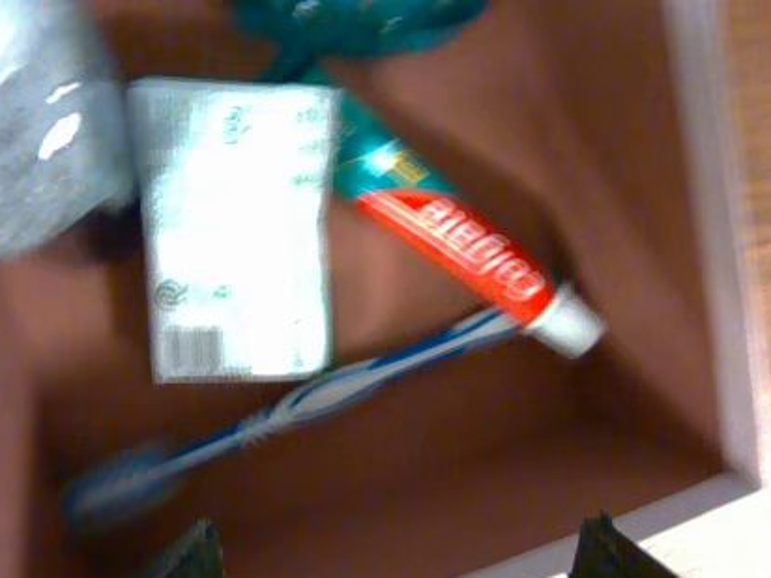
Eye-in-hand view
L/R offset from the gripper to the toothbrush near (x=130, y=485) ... Left: 9.2 centimeters.
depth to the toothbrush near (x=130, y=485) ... 20.4 centimeters.
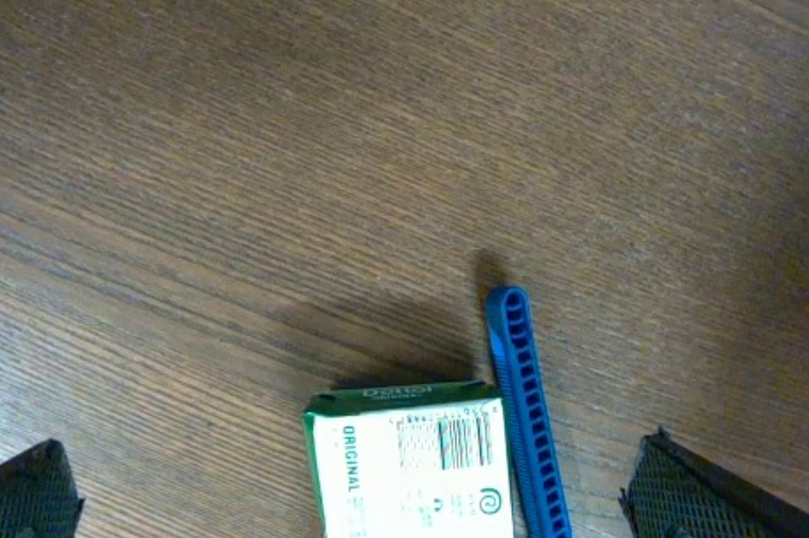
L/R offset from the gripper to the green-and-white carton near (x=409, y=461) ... Right: 1.5 centimeters.
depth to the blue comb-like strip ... 17.5 centimeters.
